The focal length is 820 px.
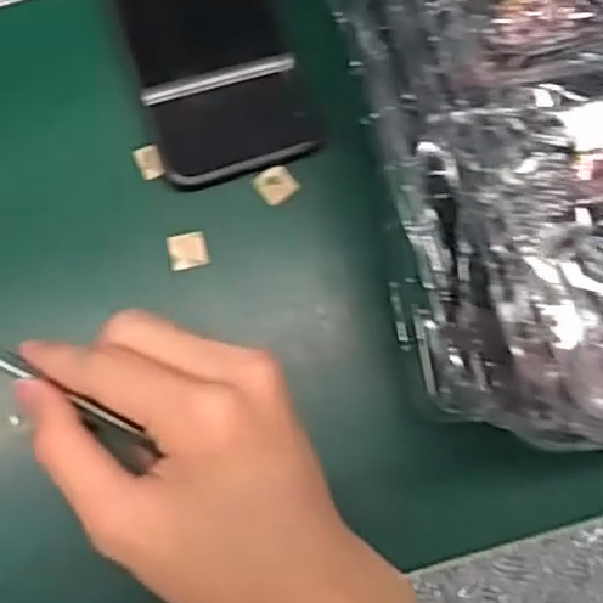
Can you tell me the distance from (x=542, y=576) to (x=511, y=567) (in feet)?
0.11

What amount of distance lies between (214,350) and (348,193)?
4.55 inches

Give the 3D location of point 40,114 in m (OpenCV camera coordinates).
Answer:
(-0.157, -0.112, 0.467)

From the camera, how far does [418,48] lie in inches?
11.82

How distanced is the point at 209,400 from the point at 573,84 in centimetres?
15.7

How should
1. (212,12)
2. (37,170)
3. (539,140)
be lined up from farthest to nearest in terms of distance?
(37,170)
(212,12)
(539,140)

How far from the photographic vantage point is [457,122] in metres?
0.30

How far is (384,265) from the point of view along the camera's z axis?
374 mm

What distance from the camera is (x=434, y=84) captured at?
11.75 inches

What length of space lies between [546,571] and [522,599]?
42mm

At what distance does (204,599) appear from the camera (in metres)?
0.30

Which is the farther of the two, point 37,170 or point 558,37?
point 37,170

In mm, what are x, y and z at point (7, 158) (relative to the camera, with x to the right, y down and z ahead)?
(-178, -86, 471)

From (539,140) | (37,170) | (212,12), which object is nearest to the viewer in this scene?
(539,140)

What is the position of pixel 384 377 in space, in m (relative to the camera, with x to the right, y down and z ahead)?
(0.034, 0.031, 0.383)

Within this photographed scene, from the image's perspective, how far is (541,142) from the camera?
0.28 meters

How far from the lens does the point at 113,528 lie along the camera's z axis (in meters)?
0.29

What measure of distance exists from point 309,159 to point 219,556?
0.581 feet

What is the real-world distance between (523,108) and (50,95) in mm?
291

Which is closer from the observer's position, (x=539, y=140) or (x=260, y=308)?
(x=539, y=140)

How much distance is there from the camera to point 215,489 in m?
0.29

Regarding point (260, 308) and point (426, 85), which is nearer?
point (426, 85)

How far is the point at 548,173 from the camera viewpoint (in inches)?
10.89
